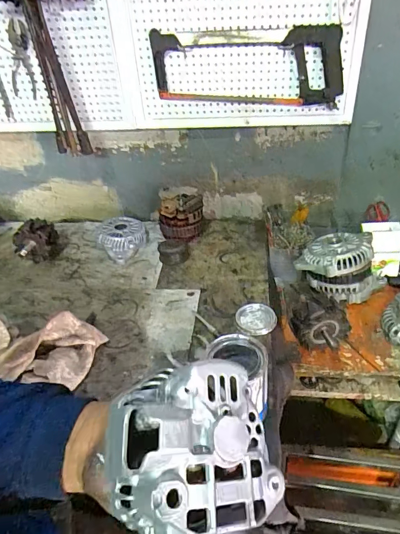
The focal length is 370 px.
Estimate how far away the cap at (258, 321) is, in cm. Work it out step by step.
Edge pixels: (235, 319), (277, 319)
True size: about 7.9 cm
Apparent size = 277 - 235 = 42 px
Distance from the camera = focal length * true size / apparent size = 370 * 7.9 / 42 = 69.6 cm
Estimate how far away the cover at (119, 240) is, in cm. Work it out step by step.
Edge pixels: (97, 239), (147, 239)
True size: about 12.3 cm
Apparent size = 147 - 97 = 50 px
Distance from the camera = focal length * true size / apparent size = 370 * 12.3 / 50 = 91.0 cm
